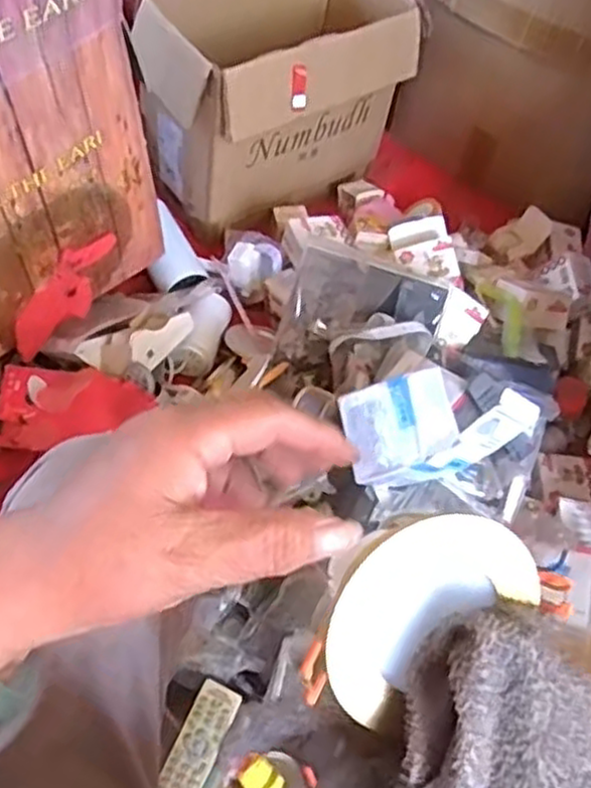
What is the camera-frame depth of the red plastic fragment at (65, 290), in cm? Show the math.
Edges: (112, 234), (21, 360)
Actual size across the line of sight ≈ 19.1 cm
Apparent size = √((112 − 21)² + (360 − 234)²) = 155 px
Focal length ≈ 750 px
Depth = focal length × actual size ÷ apparent size = 750 × 19.1 ÷ 155 = 92.4 cm
